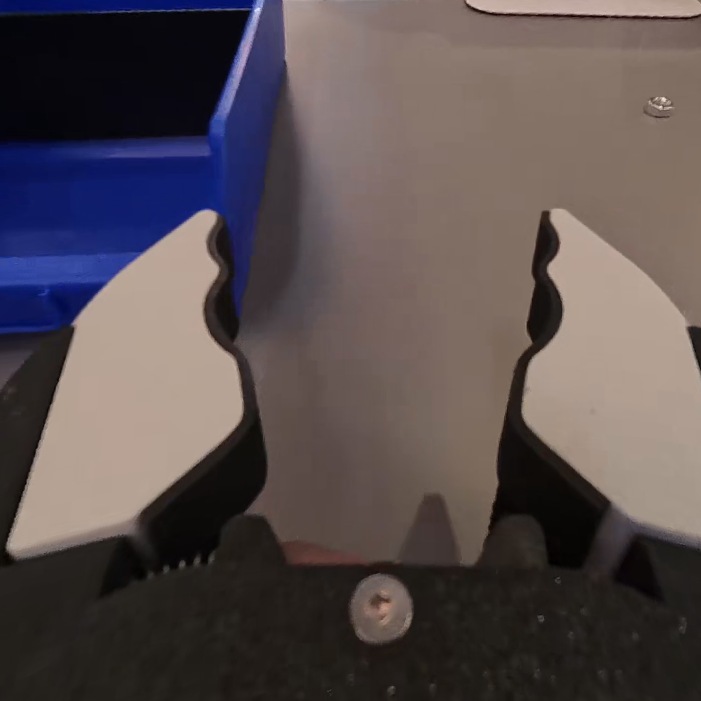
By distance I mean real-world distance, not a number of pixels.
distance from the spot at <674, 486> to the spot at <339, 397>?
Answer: 156 mm
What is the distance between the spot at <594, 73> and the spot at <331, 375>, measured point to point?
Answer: 324 mm
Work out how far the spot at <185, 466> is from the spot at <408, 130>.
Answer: 301 mm
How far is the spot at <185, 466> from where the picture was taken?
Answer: 72 mm
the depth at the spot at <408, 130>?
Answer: 319 mm
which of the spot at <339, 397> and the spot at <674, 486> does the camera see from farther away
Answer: The spot at <339, 397>
